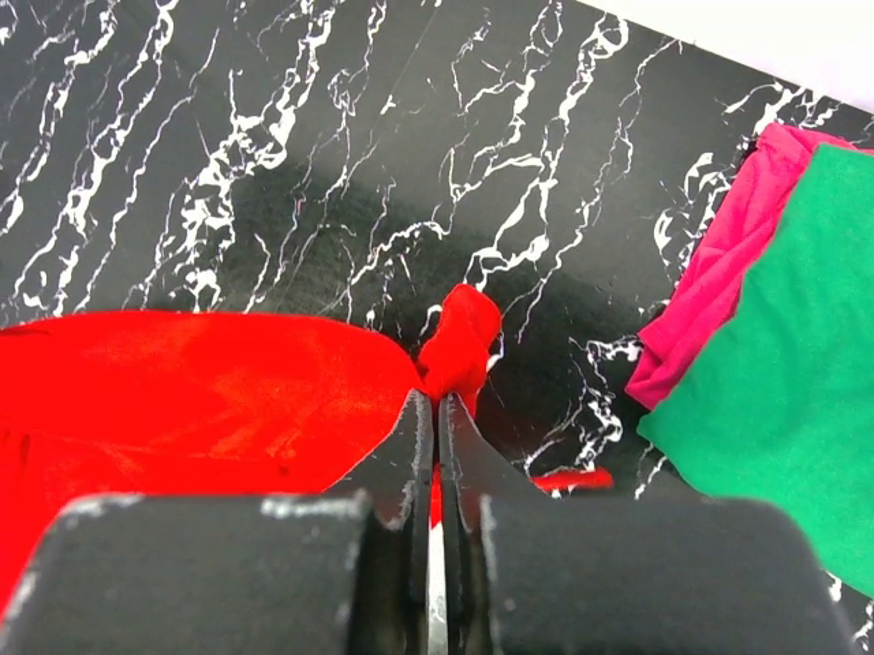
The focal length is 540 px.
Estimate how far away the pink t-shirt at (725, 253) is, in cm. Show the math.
Actual size ~ 21.6 cm
Endpoints: (627, 391), (813, 131)
Size in pixels = sqrt((813 - 627)**2 + (391 - 131)**2) = 320 px
Distance from the camera = focal length * actual size / size in pixels = 540 * 21.6 / 320 = 36.5 cm
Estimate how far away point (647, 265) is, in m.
0.378
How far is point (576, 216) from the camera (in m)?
0.386
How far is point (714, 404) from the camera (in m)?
0.323
